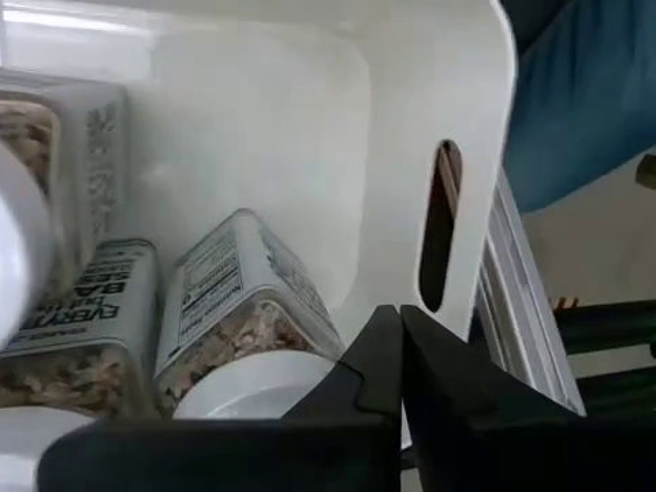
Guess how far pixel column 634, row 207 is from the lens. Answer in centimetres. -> 122.0
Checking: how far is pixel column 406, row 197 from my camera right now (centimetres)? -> 16.3
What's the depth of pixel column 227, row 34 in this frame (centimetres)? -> 15.9
